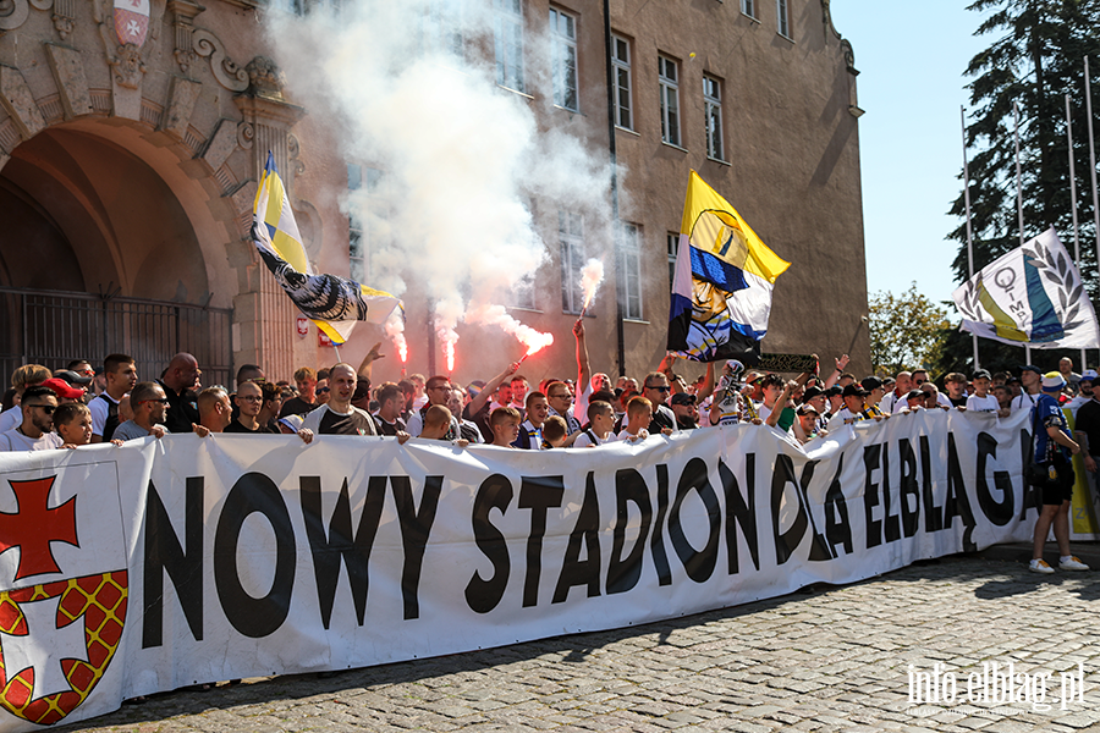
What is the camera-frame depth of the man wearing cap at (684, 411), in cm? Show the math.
Edges: (684, 392), (684, 429)
Physical size parallel to the image plane ≈ 33.9 cm
Size in pixels = 429 - 392 = 37 px
Focal length ≈ 1020 px
Depth = focal length × physical size / size in pixels = 1020 × 33.9 / 37 = 934.5 cm
